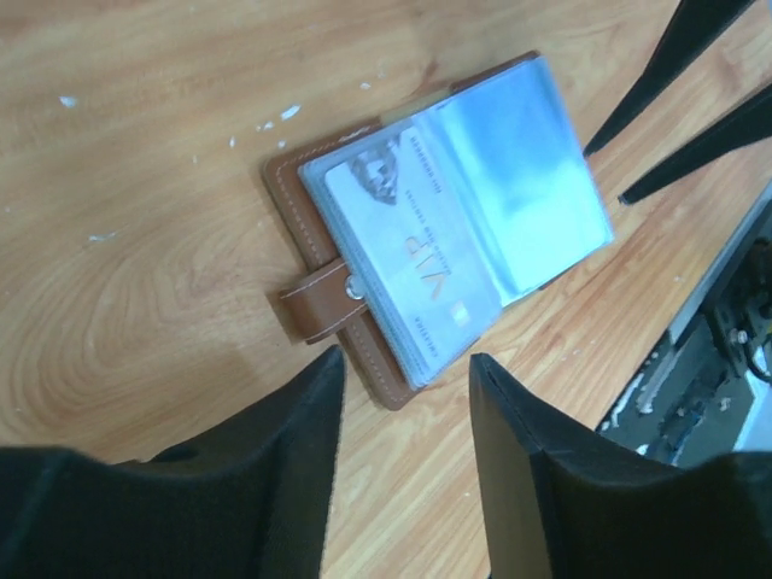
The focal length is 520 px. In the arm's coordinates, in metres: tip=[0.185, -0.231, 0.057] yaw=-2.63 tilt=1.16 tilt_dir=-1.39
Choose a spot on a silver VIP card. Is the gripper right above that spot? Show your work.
Silver VIP card: at (384, 198)
Where the gripper would land: (324, 363)
Error right in the image ≈ 0.016 m
Error up in the image ≈ 0.062 m
Image right, in the arm's axes = (cos(yaw), sin(yaw)) = (cos(-2.63), sin(-2.63)) = (-0.872, -0.490)
Image up, in the arm's axes = (-sin(yaw), cos(yaw)) = (0.490, -0.872)
Move = error right × image right + error up × image up = 0.016 × (-0.872, -0.490) + 0.062 × (0.490, -0.872) = (0.016, -0.062) m
Goal = tip + move = (0.185, -0.231) + (0.016, -0.062) = (0.201, -0.293) m
Distance to move = √(0.016² + (-0.062)²) = 0.064 m
Lined up (within 0.02 m)? 0.064 ≥ 0.02, so no
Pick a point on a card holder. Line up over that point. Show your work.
Card holder: at (327, 313)
Where the gripper would land: (324, 363)
Error right in the image ≈ -0.005 m
Error up in the image ≈ 0.017 m
Image right, in the arm's axes = (cos(yaw), sin(yaw)) = (cos(-2.63), sin(-2.63)) = (-0.872, -0.490)
Image up, in the arm's axes = (-sin(yaw), cos(yaw)) = (0.490, -0.872)
Move = error right × image right + error up × image up = -0.005 × (-0.872, -0.490) + 0.017 × (0.490, -0.872) = (0.013, -0.012) m
Goal = tip + move = (0.185, -0.231) + (0.013, -0.012) = (0.198, -0.243) m
Distance to move = √(0.013² + (-0.012)²) = 0.018 m
Lined up before moving (within 0.02 m)? 0.018 < 0.02, so yes
